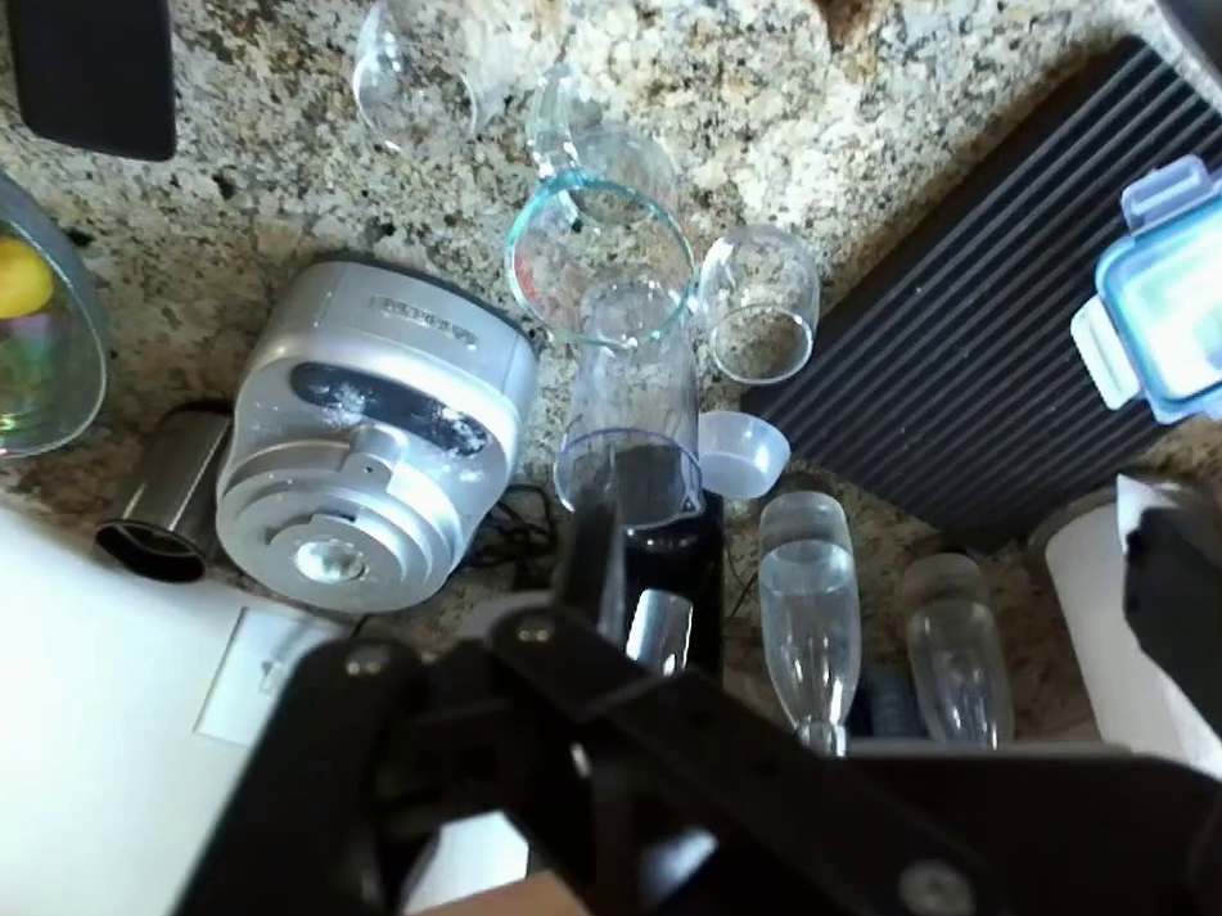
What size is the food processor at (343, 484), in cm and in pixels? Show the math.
Physical size ≈ 27.2 cm
Opposite edges: (283, 597), (449, 288)
Size in pixels = √((449 - 283)² + (597 - 288)²) = 351 px
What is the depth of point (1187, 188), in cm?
64.3
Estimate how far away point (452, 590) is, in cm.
95.5
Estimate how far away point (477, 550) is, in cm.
96.5
